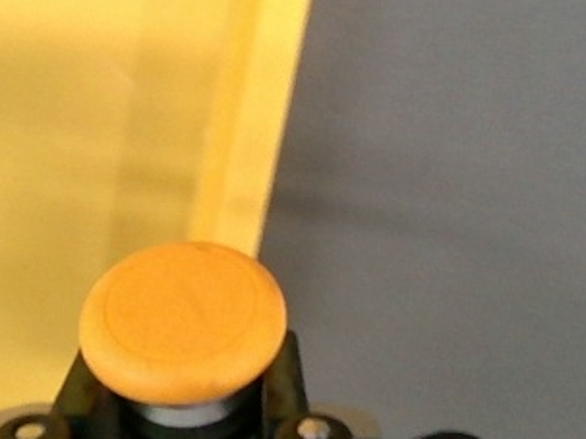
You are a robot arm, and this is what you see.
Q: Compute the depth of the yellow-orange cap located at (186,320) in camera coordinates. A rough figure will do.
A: 0.14 m
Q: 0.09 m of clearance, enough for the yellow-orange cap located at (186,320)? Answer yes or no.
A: yes
